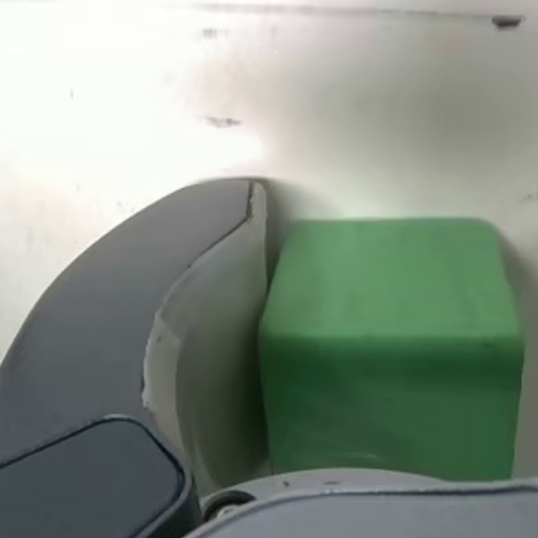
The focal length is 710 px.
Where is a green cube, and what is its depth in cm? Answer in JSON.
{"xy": [393, 345], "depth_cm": 10.8}
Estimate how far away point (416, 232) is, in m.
0.133
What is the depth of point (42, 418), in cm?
7.6
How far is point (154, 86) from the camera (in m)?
0.134
